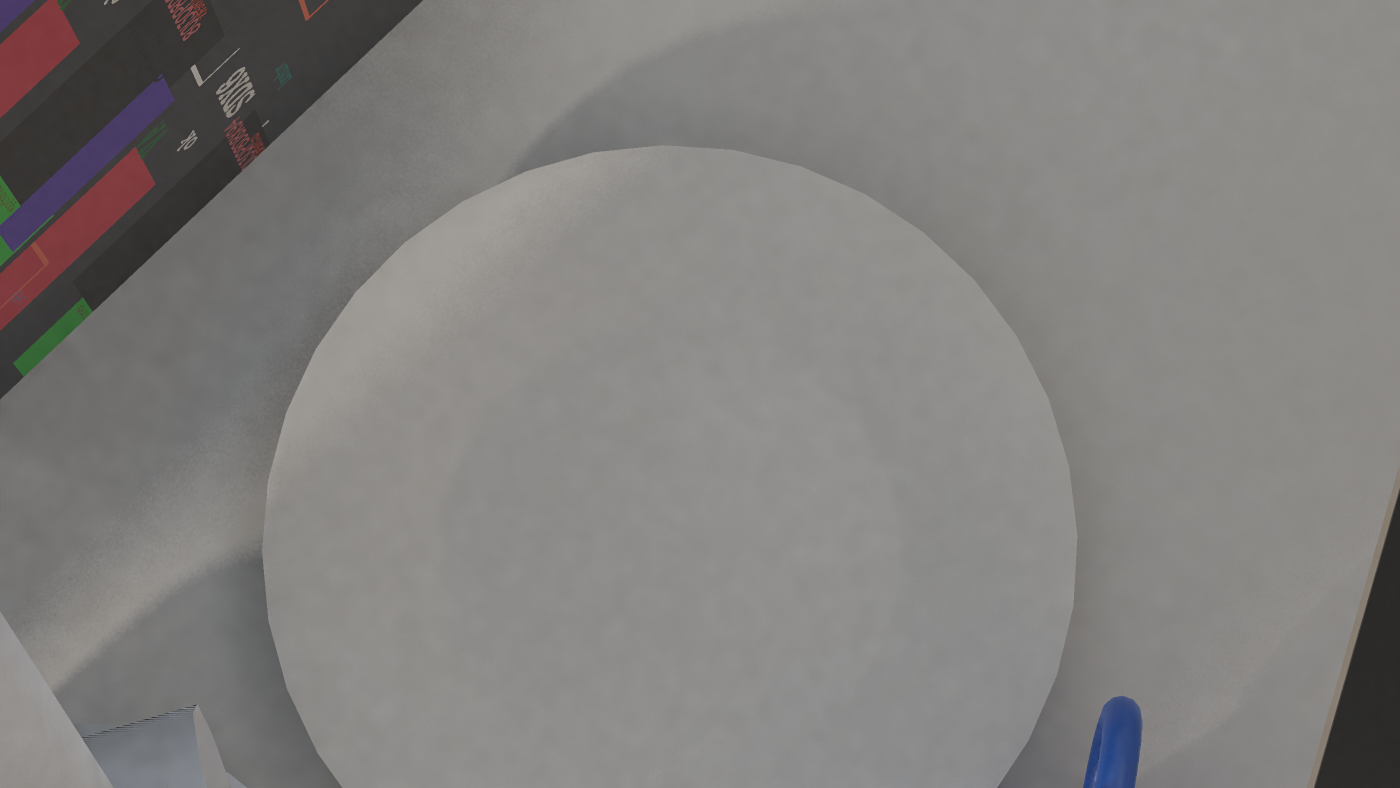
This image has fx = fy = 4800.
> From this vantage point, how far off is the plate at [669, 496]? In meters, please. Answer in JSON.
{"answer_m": 1.28}
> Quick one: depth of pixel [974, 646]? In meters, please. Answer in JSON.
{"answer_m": 1.27}
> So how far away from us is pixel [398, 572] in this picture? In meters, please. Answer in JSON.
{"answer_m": 1.28}
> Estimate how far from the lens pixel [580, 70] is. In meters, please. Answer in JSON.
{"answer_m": 1.31}
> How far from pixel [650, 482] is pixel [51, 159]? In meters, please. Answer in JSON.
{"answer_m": 0.21}
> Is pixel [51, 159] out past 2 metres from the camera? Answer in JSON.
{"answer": false}
